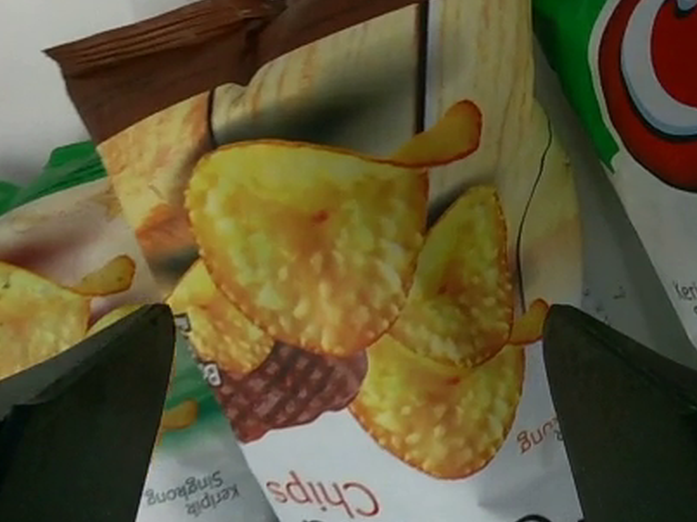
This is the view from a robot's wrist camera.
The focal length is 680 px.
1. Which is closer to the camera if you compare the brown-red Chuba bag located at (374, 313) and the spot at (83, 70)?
brown-red Chuba bag located at (374, 313)
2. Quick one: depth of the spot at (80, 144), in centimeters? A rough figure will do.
30
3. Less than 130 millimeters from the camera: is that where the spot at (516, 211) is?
No
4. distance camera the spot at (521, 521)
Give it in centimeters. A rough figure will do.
19
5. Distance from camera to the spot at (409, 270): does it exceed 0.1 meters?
Yes
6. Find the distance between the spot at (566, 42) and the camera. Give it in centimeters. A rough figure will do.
18
